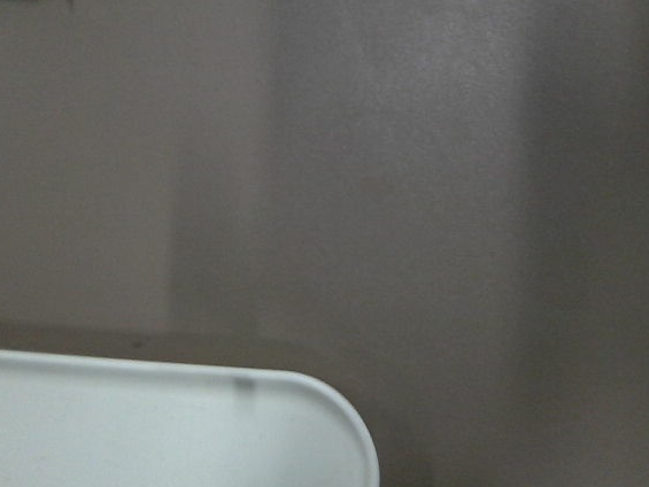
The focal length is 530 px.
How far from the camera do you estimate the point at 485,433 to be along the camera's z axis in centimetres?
19.4

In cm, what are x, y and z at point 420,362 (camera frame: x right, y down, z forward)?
(3.6, 4.4, 19.8)

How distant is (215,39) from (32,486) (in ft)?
0.638

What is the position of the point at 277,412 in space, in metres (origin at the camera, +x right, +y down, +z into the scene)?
(-0.018, 0.064, 0.201)

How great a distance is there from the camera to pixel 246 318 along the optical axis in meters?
0.208

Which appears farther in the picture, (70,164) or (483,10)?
(70,164)

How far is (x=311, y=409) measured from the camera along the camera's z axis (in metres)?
0.200

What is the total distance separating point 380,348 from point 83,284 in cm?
12.4

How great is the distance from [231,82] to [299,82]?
0.028m

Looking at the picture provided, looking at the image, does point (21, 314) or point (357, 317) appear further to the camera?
point (21, 314)

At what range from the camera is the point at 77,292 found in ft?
0.720

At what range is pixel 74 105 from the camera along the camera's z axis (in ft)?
0.730

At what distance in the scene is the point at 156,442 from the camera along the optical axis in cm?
20.7

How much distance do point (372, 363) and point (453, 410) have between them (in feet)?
0.110

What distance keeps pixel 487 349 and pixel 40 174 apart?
194 mm

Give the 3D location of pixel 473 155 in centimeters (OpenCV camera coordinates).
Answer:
(5.6, -3.3, 19.7)

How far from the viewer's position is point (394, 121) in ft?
0.663

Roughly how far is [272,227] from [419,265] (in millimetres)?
58

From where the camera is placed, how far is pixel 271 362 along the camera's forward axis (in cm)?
20.6

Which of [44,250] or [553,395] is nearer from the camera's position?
[553,395]

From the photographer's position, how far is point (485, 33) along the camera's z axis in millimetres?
198
